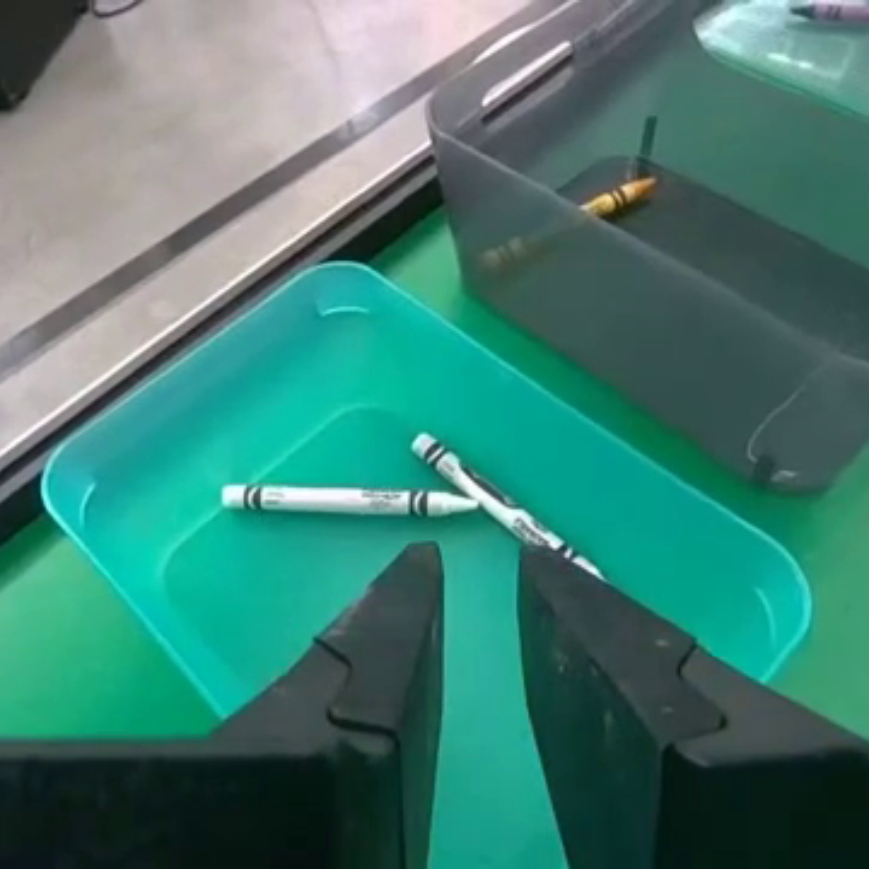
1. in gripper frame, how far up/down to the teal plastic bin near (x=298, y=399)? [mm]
31 mm down
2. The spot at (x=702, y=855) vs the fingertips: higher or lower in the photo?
lower
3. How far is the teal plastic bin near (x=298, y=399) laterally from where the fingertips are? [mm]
53 mm to the left
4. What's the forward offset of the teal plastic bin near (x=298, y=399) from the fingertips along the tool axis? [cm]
18.6 cm
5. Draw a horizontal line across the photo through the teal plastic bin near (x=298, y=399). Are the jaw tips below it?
yes
